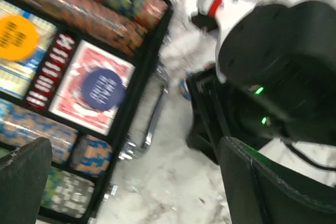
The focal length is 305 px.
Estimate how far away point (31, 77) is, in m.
0.32
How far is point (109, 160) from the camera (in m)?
0.32
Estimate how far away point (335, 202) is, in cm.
6.9
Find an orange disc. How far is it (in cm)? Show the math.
Position in the image: (13, 37)
Edge pixels: (0, 56), (25, 18)
Apparent size = sqrt((25 - 0)^2 + (56 - 18)^2) = 45 px
True size: about 4.8 cm
Distance = focal length * true size / apparent size = 305 * 4.8 / 45 = 32.5 cm
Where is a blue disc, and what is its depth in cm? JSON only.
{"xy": [102, 89], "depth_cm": 33.7}
